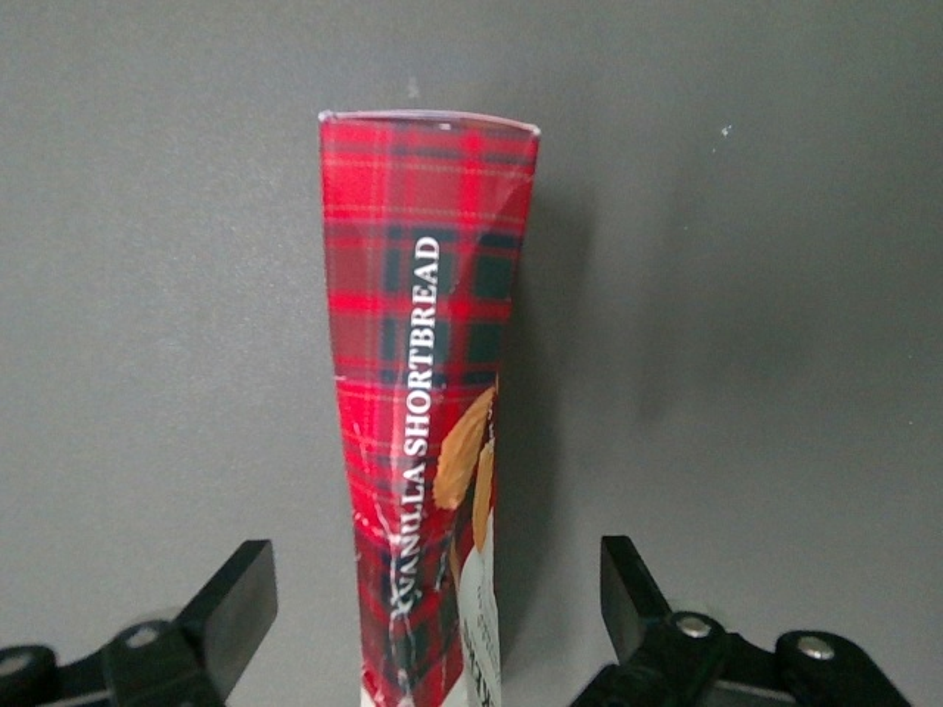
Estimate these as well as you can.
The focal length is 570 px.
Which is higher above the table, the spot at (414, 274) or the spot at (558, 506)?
the spot at (414, 274)
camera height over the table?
8.5 inches
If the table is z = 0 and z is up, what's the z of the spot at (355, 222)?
4.2 inches
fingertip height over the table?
2.6 inches
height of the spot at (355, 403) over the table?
4.3 inches
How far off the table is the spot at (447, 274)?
4.3 inches
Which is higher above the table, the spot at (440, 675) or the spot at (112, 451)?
the spot at (440, 675)
